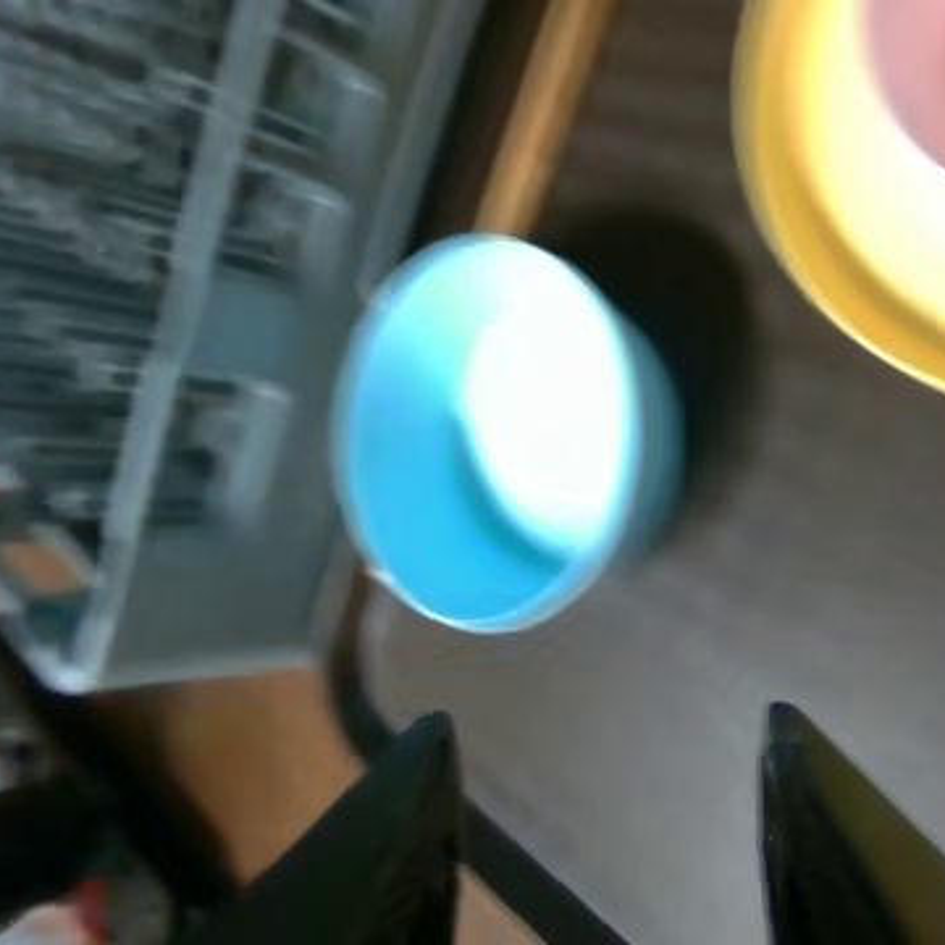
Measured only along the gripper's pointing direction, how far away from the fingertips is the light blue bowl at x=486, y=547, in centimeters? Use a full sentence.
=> Along the gripper's pointing direction, the light blue bowl at x=486, y=547 lies ahead of the fingertips by 19.1 centimeters.
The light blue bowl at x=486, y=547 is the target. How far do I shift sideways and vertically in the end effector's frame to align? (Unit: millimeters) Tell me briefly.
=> Move 39 millimeters left and 79 millimeters down.
